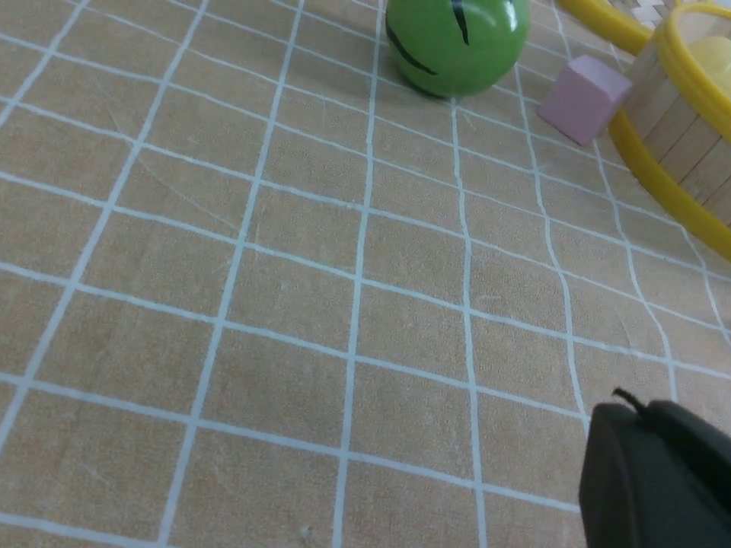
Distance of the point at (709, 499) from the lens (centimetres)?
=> Estimated at 8.9 cm.
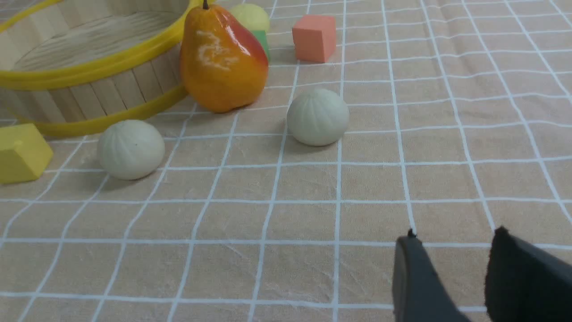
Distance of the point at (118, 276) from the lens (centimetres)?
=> Estimated at 26.3 cm.
